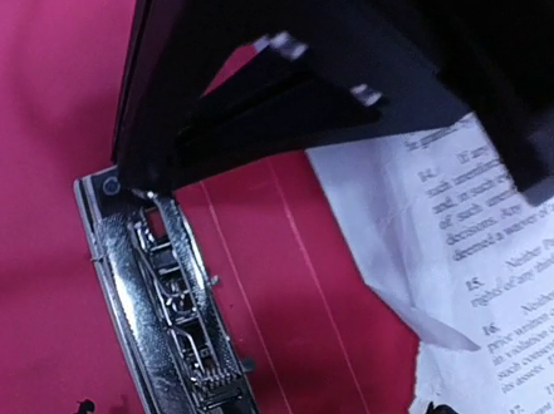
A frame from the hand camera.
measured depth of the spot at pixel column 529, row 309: 0.122 metres
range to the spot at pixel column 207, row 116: 0.101 metres
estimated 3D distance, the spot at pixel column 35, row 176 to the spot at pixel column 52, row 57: 0.043 metres
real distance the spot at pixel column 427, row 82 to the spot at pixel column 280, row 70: 0.038 metres
